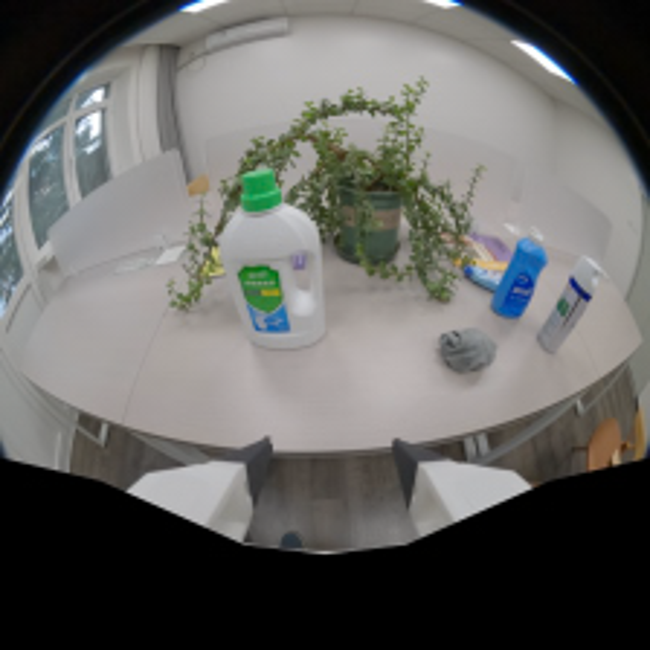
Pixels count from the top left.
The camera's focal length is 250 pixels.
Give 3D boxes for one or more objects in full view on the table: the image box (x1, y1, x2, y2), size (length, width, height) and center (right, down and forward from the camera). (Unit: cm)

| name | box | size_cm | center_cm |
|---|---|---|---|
| gray cloth | [441, 328, 496, 374] | [8.5, 5.1, 5.7] | [21.2, 4.1, 33.6] |

